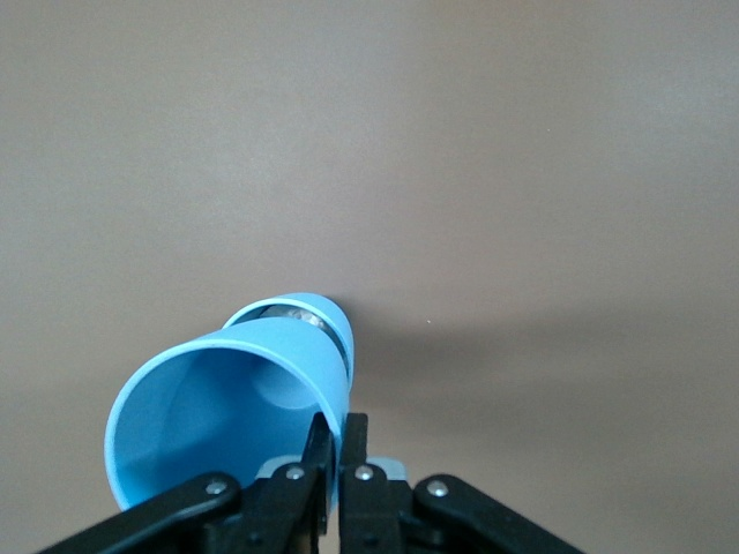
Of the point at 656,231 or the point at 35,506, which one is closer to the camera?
the point at 656,231

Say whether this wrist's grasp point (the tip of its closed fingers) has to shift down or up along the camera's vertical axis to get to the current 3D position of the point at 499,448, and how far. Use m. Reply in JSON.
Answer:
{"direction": "down", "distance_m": 0.075}

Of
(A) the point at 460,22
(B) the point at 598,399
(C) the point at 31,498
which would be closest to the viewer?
(A) the point at 460,22

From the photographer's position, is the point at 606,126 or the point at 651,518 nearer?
the point at 606,126

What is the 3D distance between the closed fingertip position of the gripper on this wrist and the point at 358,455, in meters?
0.04

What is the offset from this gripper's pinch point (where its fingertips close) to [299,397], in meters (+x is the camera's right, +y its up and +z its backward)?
(-0.029, -0.006, -0.082)

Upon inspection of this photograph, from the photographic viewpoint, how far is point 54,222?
1.146 feet

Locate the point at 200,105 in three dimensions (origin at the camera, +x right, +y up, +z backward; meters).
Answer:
(-0.130, 0.131, -0.336)

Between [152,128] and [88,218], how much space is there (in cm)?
8.8

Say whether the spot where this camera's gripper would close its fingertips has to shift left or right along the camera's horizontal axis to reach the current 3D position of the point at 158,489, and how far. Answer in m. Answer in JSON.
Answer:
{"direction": "left", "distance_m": 0.065}

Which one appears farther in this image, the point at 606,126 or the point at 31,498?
the point at 31,498

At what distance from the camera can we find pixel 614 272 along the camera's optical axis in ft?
1.10

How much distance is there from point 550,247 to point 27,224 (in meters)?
0.41

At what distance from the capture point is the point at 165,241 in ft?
1.14

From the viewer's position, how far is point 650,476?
35.1 centimetres

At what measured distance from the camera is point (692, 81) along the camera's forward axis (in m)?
0.32

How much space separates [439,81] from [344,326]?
192 millimetres

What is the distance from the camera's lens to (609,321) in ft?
1.12

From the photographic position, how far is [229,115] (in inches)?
13.25

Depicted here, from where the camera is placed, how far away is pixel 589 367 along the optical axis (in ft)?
1.13

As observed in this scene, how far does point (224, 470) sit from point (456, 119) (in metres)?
0.28

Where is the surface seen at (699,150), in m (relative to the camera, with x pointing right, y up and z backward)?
(0.241, 0.095, -0.326)

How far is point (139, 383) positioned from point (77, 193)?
0.27 m

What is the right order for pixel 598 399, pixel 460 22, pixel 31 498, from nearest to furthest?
1. pixel 460 22
2. pixel 598 399
3. pixel 31 498

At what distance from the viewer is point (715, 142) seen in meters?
0.33

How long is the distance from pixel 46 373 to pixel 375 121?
33.3cm

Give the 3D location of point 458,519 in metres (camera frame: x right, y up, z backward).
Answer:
(0.019, -0.053, -0.098)
